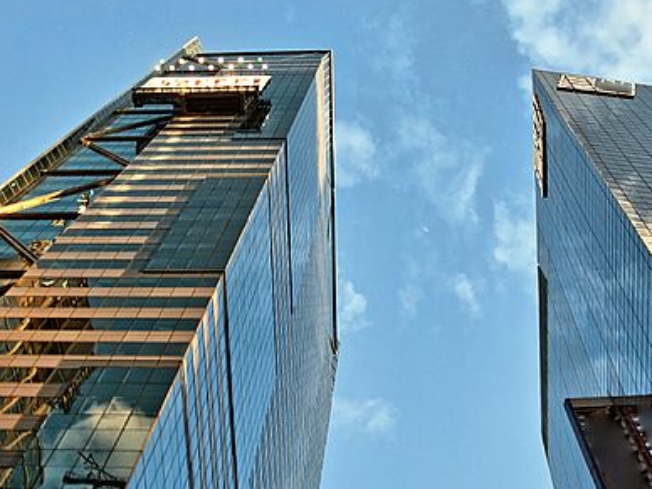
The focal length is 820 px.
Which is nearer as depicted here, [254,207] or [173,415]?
[173,415]

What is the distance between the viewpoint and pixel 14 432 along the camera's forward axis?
41888 millimetres

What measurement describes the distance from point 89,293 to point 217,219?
14.8m

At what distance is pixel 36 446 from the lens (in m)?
40.3

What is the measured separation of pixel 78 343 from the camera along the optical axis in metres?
50.2

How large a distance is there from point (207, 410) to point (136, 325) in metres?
7.62

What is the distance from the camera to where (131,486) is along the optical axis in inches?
1479

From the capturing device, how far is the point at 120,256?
206 feet

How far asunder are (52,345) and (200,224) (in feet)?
64.6

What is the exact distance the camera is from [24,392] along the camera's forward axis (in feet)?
150

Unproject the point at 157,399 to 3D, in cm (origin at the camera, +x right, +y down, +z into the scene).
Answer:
(-900, 827, 4382)

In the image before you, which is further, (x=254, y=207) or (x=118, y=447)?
(x=254, y=207)

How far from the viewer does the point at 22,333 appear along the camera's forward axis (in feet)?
170

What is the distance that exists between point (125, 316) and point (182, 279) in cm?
602

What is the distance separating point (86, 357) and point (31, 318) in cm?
736

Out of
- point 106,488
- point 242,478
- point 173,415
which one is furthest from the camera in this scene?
point 242,478

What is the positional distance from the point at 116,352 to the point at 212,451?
38.2ft

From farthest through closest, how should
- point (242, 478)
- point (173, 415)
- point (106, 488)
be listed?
1. point (242, 478)
2. point (173, 415)
3. point (106, 488)

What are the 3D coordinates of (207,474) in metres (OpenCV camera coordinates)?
(-7.90, 15.39, 54.68)

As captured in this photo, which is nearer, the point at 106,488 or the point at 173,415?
the point at 106,488

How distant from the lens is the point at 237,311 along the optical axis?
212 feet

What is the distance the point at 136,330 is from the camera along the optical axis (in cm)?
5071

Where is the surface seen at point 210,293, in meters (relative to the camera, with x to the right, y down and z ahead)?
(-7.74, 3.33, 55.43)
